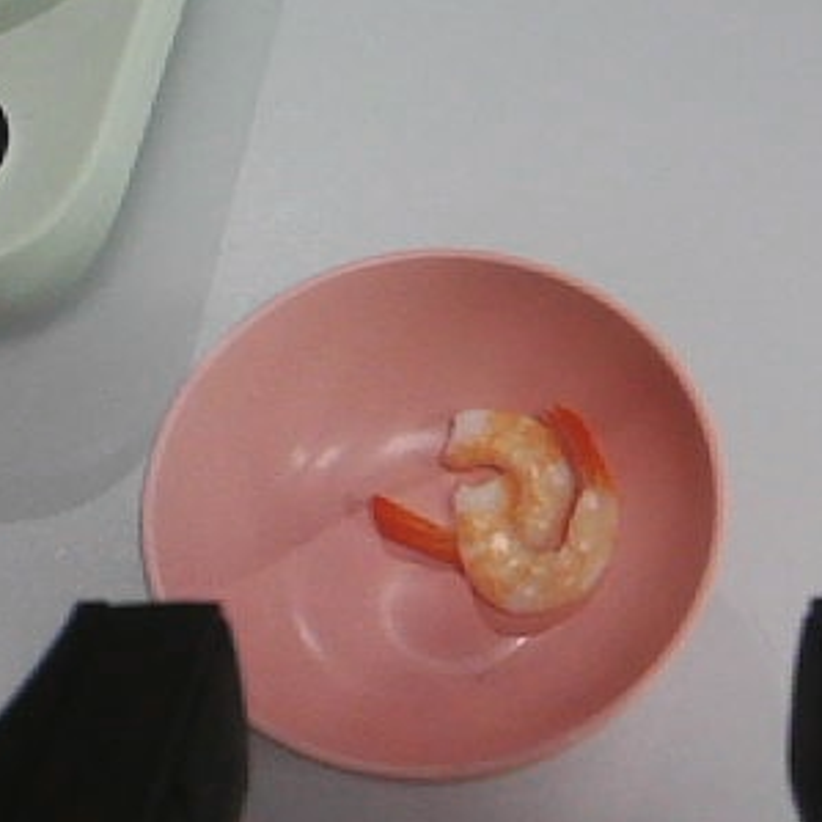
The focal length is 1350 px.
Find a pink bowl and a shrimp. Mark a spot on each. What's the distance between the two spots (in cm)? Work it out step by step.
Pink bowl: at (314, 413), depth ≈ 35.6 cm
Shrimp: at (523, 573), depth ≈ 34.6 cm
Offset in the image plane ≈ 6.8 cm
Depth offset = 35.6 − 34.6 = 1.0 cm
Straight-line distance = √(offset in the image plane² + depth offset²) = √(6.8² + 1.0²) = 6.9 cm
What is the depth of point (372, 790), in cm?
33.4
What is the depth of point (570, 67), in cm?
46.4
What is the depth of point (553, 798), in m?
0.332
